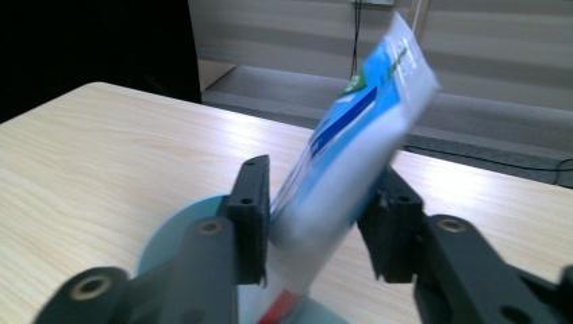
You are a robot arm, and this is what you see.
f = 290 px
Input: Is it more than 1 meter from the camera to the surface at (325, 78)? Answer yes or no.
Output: Yes.
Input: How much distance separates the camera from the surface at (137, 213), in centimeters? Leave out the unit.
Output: 30.0
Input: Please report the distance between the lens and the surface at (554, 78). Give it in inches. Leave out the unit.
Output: 43.9
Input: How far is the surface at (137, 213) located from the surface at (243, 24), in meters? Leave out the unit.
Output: 1.394
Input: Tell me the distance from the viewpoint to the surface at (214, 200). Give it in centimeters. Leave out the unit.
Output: 17.7
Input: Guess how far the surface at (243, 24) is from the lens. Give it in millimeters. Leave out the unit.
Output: 1478
